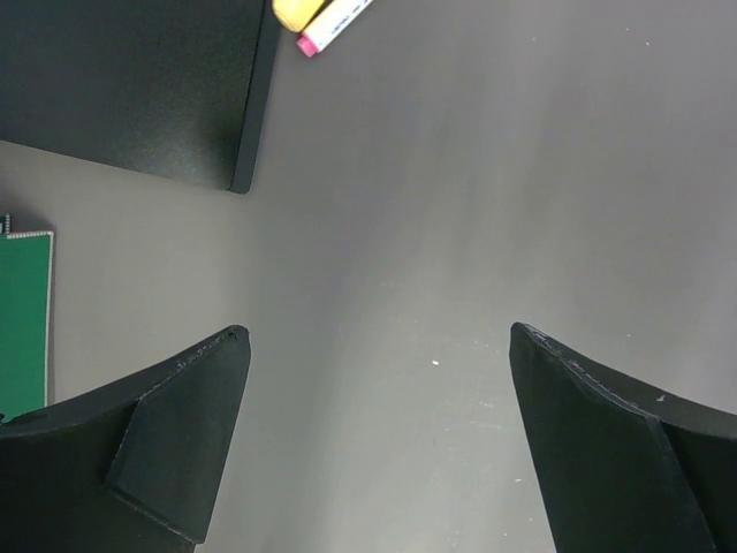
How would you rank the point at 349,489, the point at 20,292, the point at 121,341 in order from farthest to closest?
the point at 349,489 → the point at 121,341 → the point at 20,292

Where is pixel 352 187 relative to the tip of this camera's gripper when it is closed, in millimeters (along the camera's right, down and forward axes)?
(-14, -72, 115)

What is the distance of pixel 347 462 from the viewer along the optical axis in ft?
1.050

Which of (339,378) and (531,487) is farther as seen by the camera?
(531,487)

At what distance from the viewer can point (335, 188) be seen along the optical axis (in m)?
0.264

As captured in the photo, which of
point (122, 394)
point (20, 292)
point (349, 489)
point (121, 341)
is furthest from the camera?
point (349, 489)

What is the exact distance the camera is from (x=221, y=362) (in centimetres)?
12.4

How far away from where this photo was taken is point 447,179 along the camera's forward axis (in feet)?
0.873

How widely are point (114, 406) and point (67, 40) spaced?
0.765 ft

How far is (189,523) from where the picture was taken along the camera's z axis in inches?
4.07

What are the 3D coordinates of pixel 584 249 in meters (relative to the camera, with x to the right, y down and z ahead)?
(0.133, -0.018, 0.283)

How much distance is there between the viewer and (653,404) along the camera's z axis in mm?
80

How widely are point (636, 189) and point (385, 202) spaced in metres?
0.155

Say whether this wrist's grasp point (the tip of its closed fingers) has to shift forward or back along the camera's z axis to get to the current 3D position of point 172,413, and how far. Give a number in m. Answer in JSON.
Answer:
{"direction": "back", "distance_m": 0.054}

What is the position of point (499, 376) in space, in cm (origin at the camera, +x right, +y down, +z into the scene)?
(8.5, 6.7, 30.6)

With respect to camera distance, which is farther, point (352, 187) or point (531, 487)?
point (531, 487)

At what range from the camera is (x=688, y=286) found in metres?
0.294

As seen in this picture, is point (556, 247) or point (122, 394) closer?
point (122, 394)

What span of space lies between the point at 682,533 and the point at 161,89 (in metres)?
0.271

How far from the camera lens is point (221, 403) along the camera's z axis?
0.405 feet

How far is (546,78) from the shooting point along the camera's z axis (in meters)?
0.253

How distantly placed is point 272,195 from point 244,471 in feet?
0.645

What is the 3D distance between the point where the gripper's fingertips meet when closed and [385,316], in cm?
14.0

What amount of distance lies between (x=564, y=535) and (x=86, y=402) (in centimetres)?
10.8

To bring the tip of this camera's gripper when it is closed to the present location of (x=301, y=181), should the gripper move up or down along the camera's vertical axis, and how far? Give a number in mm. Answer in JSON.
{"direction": "up", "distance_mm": 75}

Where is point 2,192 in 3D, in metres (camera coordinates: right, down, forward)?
(-0.212, -0.048, 0.254)

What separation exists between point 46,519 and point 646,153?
31.3 cm
